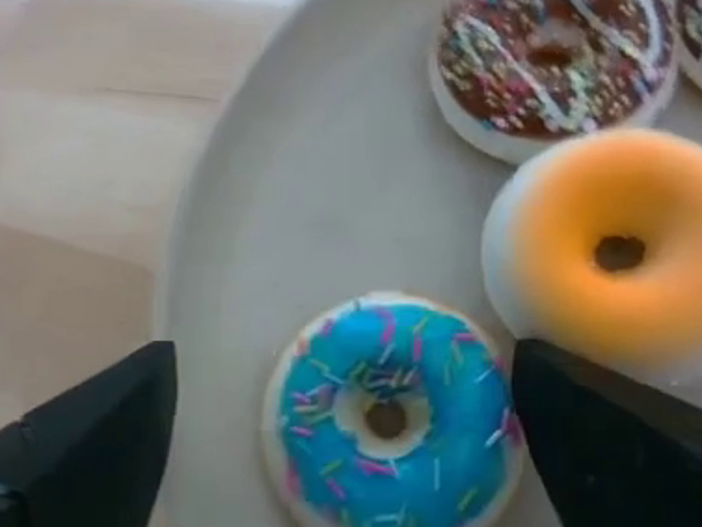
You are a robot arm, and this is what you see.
Input: Between the point at 47,395 and the point at 306,455, how far is it? (in mm) Tell me briefly.
Output: Roughly 80 mm in a straight line.
Input: Work out how far the point at 526,321 is from the camera's viewpoint. (in mm) Tell me briefly.
Output: Around 116 mm.
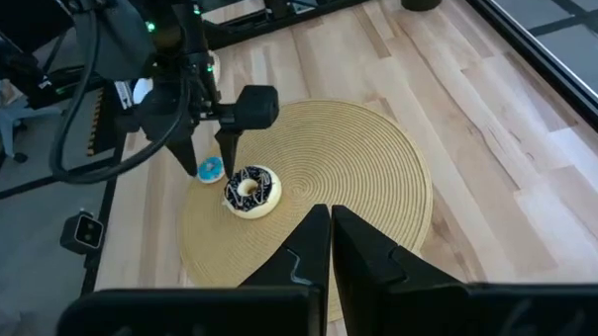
Input: Between the point at 228,27 and the point at 140,8, how far is it? (in mm) Tell me briefly.
Output: Roughly 534 mm in a straight line.
Input: Work out how far the point at 354,114 is from the camera's viewpoint. (in mm) Tell me briefly.
Output: Around 526 mm.
